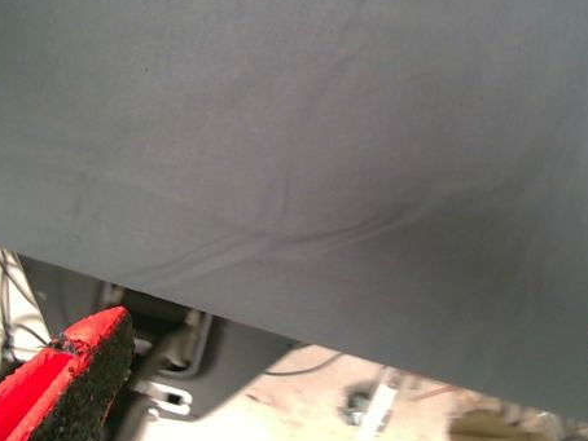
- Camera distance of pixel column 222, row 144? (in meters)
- 0.289 m
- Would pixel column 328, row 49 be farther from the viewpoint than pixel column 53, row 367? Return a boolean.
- true
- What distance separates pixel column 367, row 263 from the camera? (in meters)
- 0.310 m
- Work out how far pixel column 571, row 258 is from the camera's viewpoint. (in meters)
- 0.297 m
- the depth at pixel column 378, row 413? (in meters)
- 1.188 m
